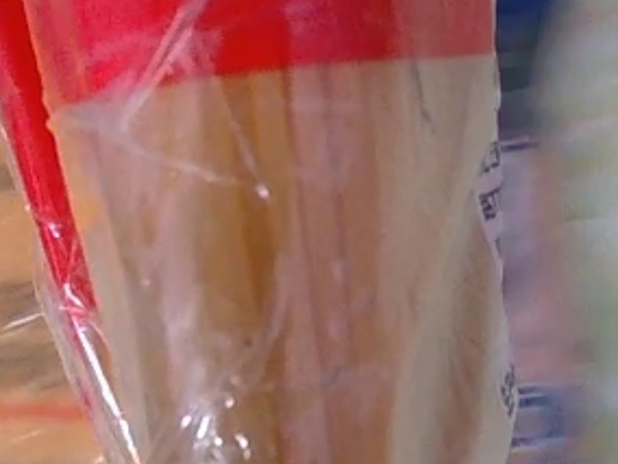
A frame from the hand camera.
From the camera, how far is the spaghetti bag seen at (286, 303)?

Roughly 6.1 cm.

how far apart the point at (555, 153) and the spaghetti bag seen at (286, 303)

Roughly 20.9 cm.

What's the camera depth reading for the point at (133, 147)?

Roughly 6.2 cm.

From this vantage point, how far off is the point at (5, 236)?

Roughly 24.4 cm.

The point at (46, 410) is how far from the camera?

Roughly 23.8 cm.

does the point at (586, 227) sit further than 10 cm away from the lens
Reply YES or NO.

YES.

